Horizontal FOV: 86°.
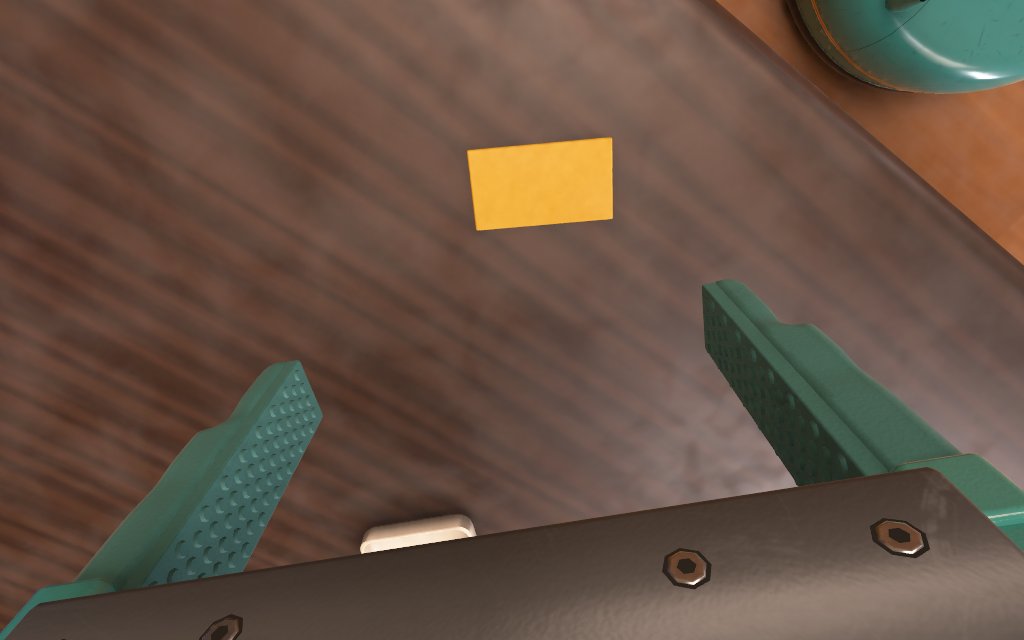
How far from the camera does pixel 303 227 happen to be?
0.28 meters

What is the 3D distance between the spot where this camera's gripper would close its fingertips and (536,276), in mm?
144

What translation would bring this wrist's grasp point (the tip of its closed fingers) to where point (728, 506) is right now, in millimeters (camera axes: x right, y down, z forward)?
(27, 12, -91)

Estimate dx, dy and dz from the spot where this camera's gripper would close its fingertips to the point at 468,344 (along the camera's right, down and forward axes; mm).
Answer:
(-22, 5, 157)

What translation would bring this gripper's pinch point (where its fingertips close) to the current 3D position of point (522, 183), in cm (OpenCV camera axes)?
(0.8, -7.7, 11.6)

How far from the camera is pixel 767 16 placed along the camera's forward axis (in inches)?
36.44

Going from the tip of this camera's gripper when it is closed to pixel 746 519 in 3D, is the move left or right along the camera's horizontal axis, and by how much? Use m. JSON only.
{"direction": "right", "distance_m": 0.028}

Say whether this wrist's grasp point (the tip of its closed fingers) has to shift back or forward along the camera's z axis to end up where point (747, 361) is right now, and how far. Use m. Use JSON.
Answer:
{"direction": "back", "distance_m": 0.034}

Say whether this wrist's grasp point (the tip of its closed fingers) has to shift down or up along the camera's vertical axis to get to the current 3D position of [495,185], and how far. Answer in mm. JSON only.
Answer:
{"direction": "up", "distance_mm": 76}

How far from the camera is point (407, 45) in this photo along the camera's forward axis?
244mm

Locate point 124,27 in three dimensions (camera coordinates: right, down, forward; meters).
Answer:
(-0.170, -0.129, 0.240)

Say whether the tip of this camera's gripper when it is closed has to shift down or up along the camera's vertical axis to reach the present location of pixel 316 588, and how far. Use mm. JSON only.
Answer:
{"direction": "down", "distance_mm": 21}

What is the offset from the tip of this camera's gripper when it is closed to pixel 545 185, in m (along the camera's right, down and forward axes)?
(0.019, -0.076, 0.117)

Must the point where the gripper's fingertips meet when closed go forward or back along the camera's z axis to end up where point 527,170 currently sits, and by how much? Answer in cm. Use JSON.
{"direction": "forward", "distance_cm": 11.4}

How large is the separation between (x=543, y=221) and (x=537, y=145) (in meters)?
0.04

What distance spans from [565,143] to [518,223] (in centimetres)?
4.5

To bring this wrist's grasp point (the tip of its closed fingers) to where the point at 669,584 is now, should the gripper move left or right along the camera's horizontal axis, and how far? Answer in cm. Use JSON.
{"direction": "right", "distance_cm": 1.8}

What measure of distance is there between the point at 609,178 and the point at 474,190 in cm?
6.7

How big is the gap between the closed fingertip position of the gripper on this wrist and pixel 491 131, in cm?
14.7

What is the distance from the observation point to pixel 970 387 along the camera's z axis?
32.5cm
